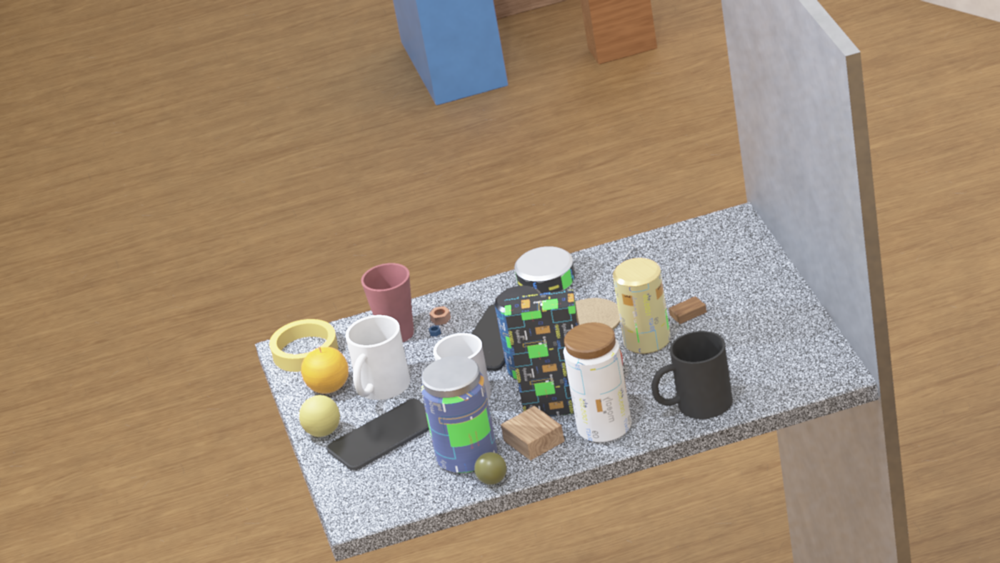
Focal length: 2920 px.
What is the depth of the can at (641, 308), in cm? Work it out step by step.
True size ≈ 13.4 cm
Edges: (634, 259), (649, 353)
Apparent size = √((649 − 634)² + (353 − 259)²) = 95 px
Distance from the camera = focal length × true size ÷ apparent size = 2920 × 13.4 ÷ 95 = 411.9 cm
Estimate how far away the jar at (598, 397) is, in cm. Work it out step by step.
True size ≈ 16.5 cm
Edges: (587, 322), (606, 442)
Apparent size = √((606 − 587)² + (442 − 322)²) = 121 px
Distance from the camera = focal length × true size ÷ apparent size = 2920 × 16.5 ÷ 121 = 398.2 cm
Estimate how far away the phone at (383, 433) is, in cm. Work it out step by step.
True size ≈ 14.3 cm
Edges: (337, 459), (425, 411)
Apparent size = √((425 − 337)² + (459 − 411)²) = 100 px
Distance from the camera = focal length × true size ÷ apparent size = 2920 × 14.3 ÷ 100 = 417.6 cm
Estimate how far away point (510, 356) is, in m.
4.03
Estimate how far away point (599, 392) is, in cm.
385.2
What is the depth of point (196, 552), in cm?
518.9
